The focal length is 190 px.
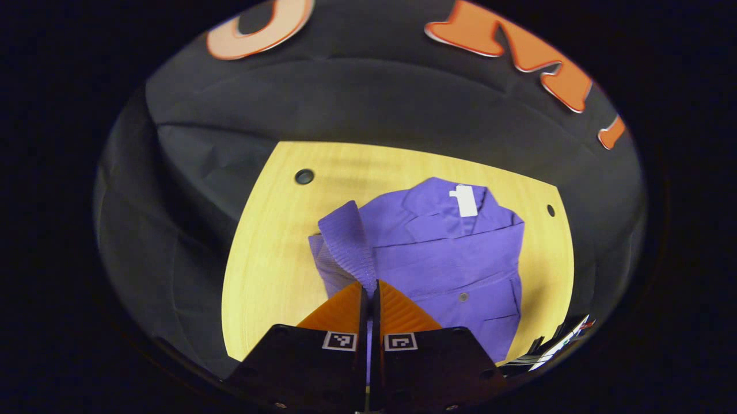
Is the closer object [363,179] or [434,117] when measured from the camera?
[434,117]

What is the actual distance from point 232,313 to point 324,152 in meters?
0.614

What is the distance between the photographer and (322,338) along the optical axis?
0.061 m

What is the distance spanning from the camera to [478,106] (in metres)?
0.288

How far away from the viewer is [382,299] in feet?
0.360

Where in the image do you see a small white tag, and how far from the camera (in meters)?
(464, 200), 0.475 meters

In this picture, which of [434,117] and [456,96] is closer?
[456,96]

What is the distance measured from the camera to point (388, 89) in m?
0.292

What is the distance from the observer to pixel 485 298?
1.118 ft

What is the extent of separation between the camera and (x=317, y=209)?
1.521 ft

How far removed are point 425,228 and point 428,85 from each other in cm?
36.5

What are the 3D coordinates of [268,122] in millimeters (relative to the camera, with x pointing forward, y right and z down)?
(397, -274, -279)

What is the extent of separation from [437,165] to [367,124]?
0.898ft

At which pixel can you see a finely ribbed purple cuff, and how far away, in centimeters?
(348, 244), 15.2 centimeters

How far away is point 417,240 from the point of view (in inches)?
16.41

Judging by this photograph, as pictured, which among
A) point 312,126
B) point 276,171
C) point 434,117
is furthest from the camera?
point 276,171

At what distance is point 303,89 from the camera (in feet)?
0.980

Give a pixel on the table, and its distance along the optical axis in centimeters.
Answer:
(270, 270), 37.9 centimeters

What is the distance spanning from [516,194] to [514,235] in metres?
0.211

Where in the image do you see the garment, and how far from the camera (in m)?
[437, 259], 0.390 m

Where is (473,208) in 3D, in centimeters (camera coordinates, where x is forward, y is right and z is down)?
(46.3, 30.1, -0.9)
